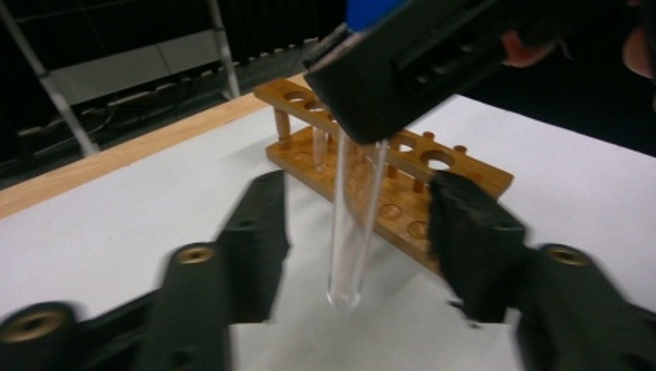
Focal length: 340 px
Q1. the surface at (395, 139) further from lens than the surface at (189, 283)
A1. Yes

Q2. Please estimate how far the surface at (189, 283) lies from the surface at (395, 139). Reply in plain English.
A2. The vector from the surface at (189, 283) to the surface at (395, 139) has a length of 20.4 centimetres.

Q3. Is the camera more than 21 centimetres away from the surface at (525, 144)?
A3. Yes

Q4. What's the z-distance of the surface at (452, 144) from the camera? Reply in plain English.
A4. In camera coordinates, the surface at (452, 144) has a depth of 38.1 centimetres.

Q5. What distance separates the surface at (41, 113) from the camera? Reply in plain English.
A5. The surface at (41, 113) appears at a camera distance of 173.7 centimetres.

